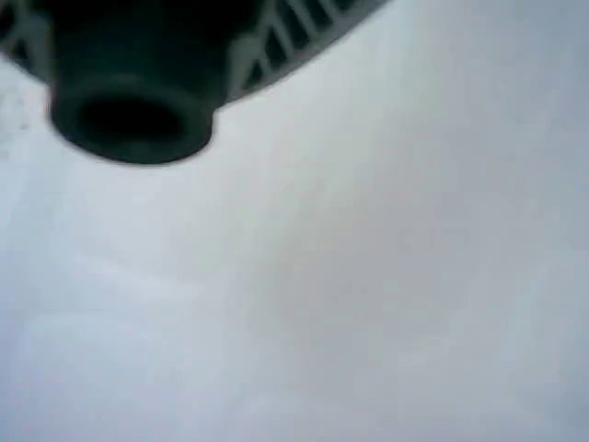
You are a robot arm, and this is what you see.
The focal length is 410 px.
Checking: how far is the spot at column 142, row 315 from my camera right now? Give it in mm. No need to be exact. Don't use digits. Two hundred fifty-eight millimetres.
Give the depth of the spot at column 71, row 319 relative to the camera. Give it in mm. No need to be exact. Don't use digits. Two hundred fifty-three millimetres.
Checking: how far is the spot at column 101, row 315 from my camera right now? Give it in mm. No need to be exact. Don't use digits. Two hundred fifty-five millimetres.
